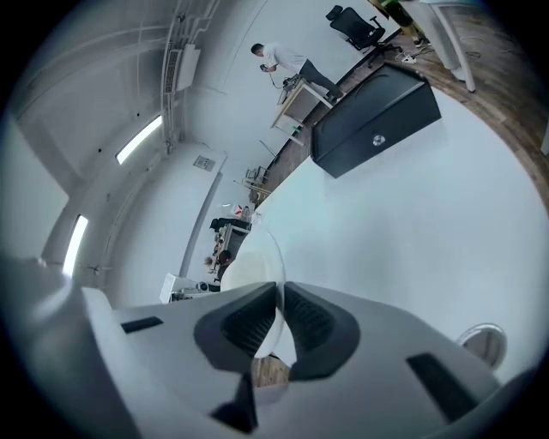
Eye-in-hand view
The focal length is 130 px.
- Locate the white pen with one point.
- Not in frame.
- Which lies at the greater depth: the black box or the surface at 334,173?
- The surface at 334,173.
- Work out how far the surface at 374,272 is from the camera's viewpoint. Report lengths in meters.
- 0.144 m.
